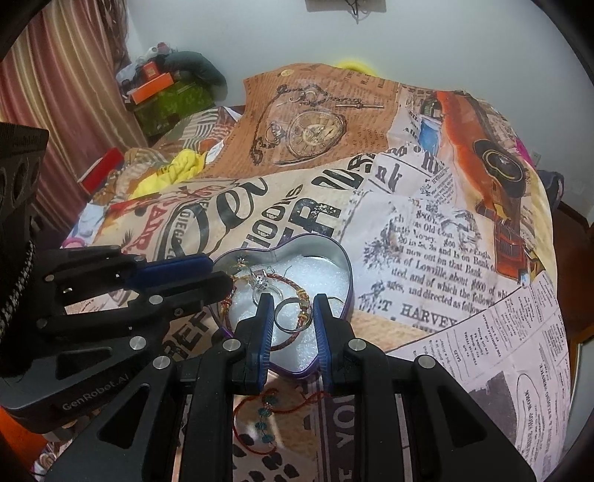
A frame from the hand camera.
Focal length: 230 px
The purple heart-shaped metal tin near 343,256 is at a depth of 154 mm.
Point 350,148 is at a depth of 347 mm.
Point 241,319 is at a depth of 140 mm.
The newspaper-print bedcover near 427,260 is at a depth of 163 mm.
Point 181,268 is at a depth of 127 mm.
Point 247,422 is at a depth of 112 mm.
